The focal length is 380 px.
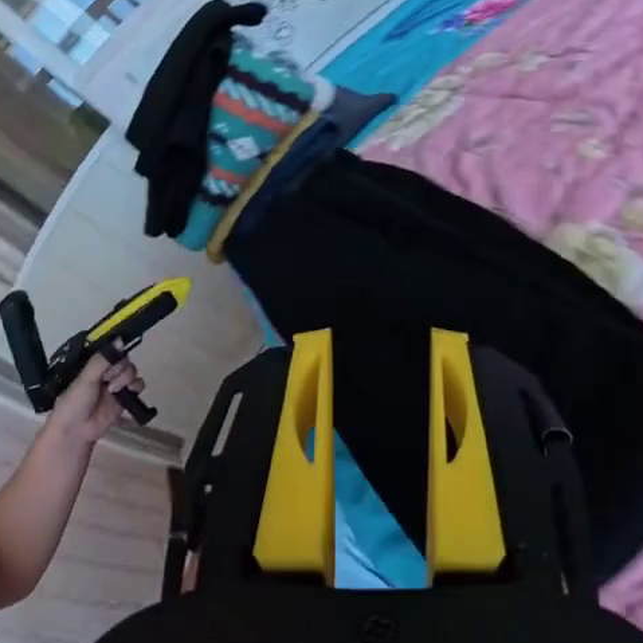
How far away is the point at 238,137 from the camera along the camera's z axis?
42.1cm

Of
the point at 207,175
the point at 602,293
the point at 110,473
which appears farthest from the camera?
the point at 110,473

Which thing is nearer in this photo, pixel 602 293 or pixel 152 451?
pixel 602 293

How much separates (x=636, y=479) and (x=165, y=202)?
0.545 m

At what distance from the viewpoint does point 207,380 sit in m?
1.265

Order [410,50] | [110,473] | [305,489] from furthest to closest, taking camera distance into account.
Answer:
[110,473], [410,50], [305,489]

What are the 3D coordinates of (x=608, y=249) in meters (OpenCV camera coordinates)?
(0.167, -0.045, 0.177)

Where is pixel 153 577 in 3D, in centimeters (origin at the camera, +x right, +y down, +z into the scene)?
(-53.0, 74.7, 92.1)

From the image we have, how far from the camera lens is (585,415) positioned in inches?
5.73

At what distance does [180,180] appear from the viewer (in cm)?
44.8

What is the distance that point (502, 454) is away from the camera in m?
0.070

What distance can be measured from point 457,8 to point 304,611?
2.802 feet

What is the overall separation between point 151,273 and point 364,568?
0.977m

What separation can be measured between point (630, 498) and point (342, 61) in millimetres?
904

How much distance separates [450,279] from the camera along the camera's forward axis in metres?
0.237

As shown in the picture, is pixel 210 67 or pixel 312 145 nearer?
pixel 210 67

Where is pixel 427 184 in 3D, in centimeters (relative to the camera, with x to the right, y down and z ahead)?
(8.9, -11.9, 30.4)

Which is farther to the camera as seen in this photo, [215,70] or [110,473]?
[110,473]

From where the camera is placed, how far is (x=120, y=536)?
0.940m

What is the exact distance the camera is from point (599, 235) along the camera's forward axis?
18.5cm

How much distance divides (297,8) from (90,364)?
83.0 cm

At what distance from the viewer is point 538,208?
0.732 feet

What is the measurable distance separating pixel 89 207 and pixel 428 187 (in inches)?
36.42
